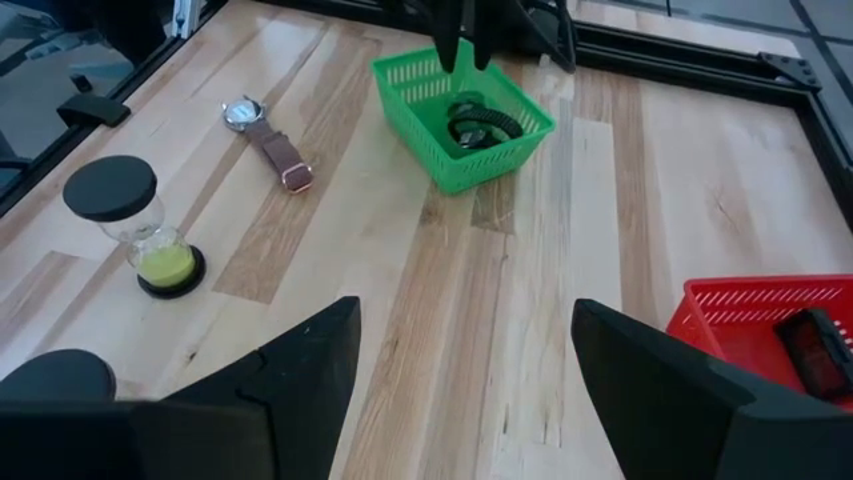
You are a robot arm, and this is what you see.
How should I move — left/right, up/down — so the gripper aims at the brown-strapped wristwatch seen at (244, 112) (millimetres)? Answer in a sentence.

In the plane normal to the approach direction, the tool must move to align with the brown-strapped wristwatch seen at (244, 112) by 190 mm to the left and 25 mm up.

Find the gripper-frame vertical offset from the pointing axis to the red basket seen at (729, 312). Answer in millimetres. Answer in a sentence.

In gripper coordinates, the vertical correction needed to align with the red basket seen at (729, 312) is 108 mm down.

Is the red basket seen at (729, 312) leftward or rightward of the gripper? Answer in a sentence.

Relative to my fingers, the red basket seen at (729, 312) is on my right.

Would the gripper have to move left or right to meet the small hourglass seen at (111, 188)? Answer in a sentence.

To bring the tool in line with the small hourglass seen at (111, 188), nudge it left.

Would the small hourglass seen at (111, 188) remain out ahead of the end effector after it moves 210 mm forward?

no

